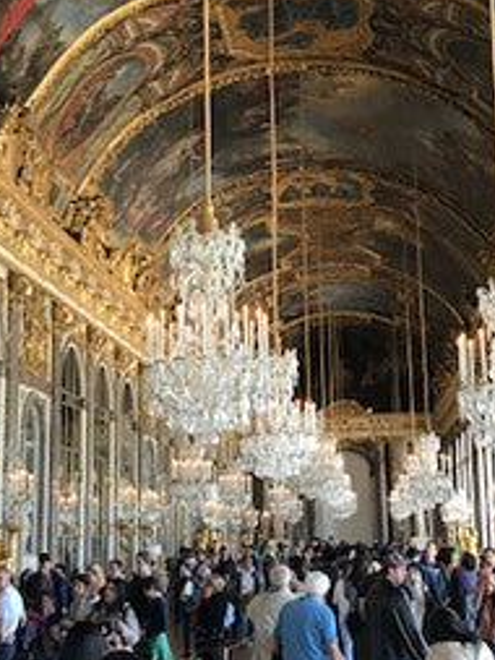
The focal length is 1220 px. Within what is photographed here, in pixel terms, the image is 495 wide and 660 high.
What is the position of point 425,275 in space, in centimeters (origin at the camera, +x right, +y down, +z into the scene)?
(565, -175, 3872)

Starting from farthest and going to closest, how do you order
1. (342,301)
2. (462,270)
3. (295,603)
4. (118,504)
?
(342,301)
(462,270)
(118,504)
(295,603)

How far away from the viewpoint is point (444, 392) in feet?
145

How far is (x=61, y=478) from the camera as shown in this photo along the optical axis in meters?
22.3

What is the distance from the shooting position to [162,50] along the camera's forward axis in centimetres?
2098

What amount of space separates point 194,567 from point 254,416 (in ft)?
28.4

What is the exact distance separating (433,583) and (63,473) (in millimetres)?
10441

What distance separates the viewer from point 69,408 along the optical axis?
2321cm

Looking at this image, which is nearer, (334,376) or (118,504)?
(118,504)

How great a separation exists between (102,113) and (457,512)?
37.7 ft

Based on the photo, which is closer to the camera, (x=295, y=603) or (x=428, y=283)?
(x=295, y=603)

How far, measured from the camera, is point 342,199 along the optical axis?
1270 inches

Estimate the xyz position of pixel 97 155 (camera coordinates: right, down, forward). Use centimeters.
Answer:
(-280, -327, 2271)

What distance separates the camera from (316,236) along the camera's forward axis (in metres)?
36.2

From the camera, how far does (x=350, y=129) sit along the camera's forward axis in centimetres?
2706

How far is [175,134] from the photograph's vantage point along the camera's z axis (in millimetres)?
24907

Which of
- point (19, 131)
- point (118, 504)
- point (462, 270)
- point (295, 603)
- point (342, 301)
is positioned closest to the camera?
point (295, 603)

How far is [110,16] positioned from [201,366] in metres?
11.9

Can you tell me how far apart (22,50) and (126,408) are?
12161 millimetres

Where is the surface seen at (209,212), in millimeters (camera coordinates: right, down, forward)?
(-262, -818, 8472)

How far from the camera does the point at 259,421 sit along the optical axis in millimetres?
12681

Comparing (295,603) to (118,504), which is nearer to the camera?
(295,603)

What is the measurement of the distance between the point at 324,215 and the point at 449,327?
1080 centimetres
